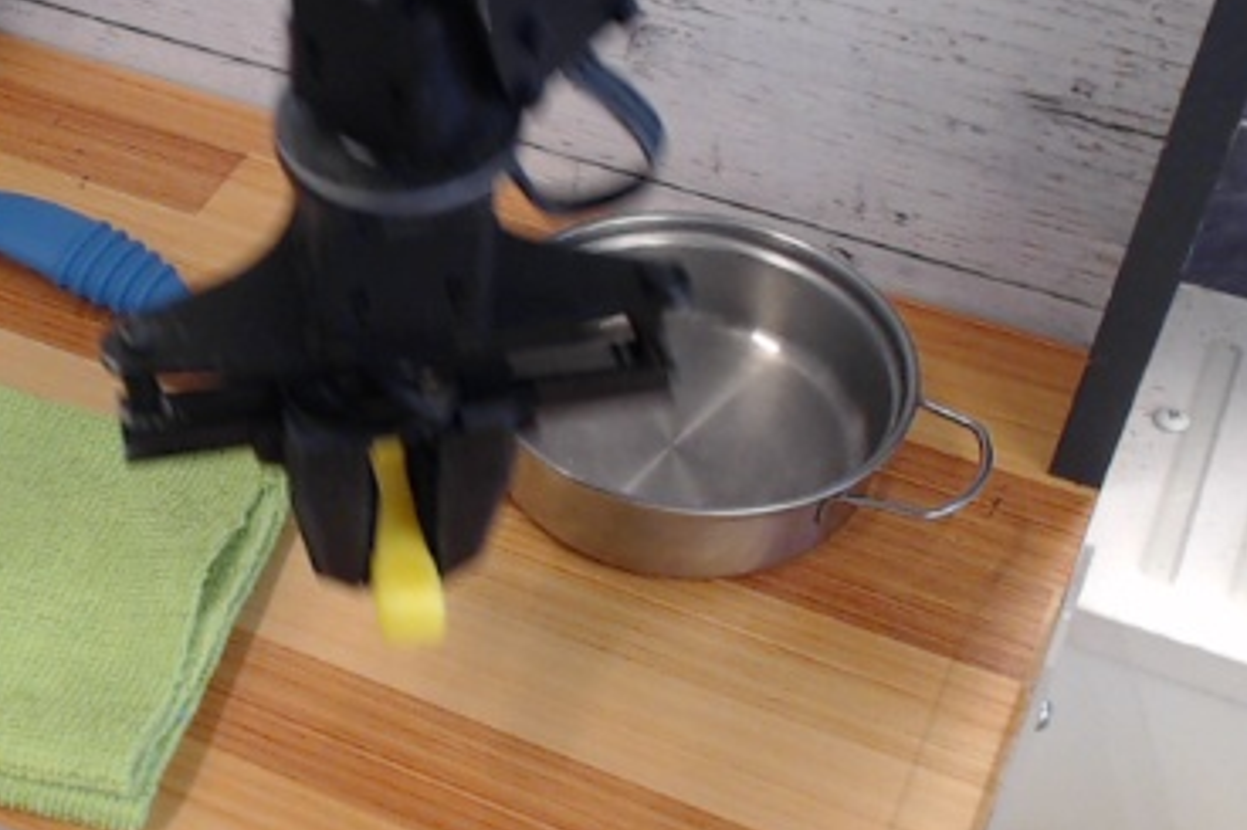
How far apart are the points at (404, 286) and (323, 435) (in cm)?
3.6
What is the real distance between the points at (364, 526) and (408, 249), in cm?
6.9
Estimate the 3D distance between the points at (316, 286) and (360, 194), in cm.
4.0
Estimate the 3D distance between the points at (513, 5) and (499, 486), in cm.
11.5
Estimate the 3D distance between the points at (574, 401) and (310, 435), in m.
0.053
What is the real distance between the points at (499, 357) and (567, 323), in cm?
1.5
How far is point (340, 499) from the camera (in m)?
0.379
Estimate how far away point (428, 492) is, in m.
0.409
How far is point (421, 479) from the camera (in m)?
0.416
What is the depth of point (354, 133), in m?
0.321
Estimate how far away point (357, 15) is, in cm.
30.3
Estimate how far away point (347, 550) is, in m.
0.393
